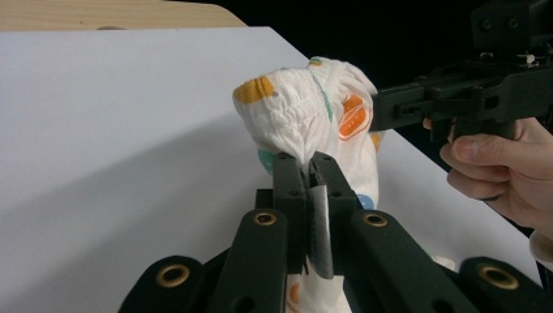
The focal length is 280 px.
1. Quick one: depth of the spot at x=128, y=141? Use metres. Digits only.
0.185
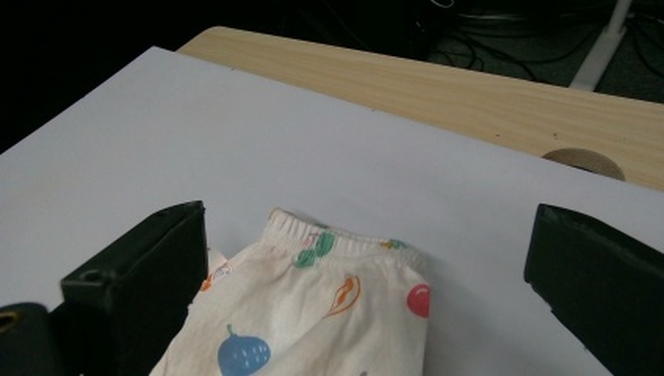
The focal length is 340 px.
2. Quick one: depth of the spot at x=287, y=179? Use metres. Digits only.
0.262
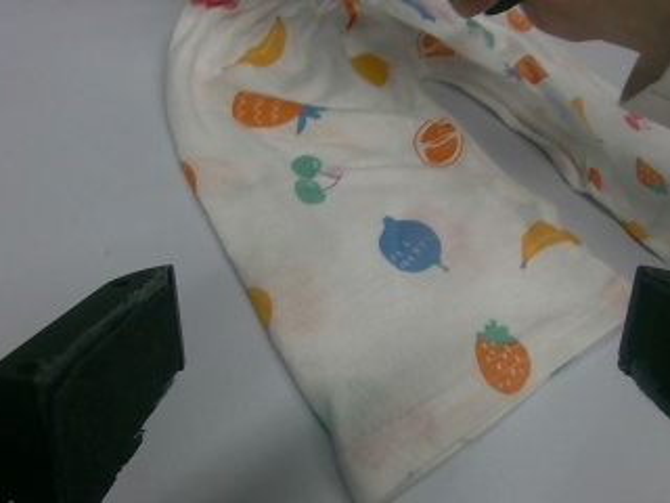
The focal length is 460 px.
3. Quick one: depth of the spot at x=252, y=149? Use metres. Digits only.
0.207
